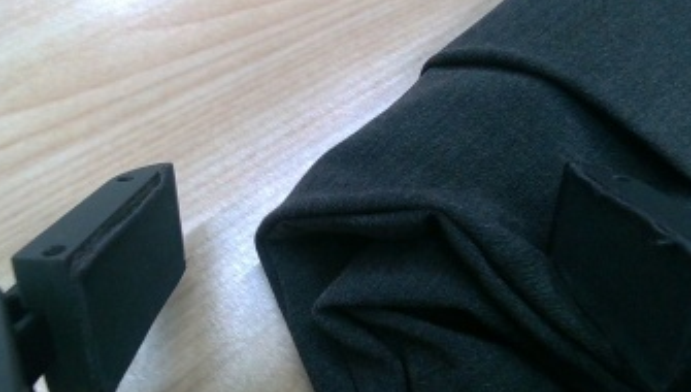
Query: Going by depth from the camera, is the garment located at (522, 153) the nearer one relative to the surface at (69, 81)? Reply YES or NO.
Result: YES
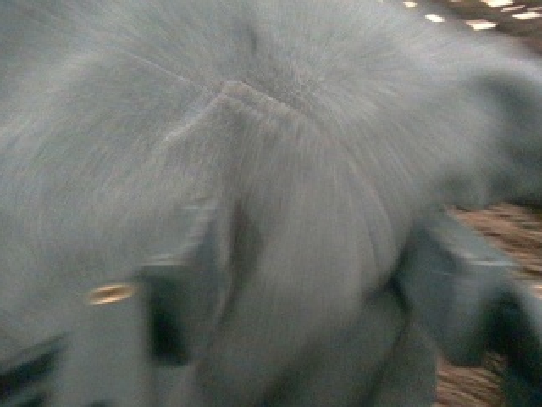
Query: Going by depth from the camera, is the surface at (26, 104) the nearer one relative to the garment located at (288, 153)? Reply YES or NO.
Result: NO
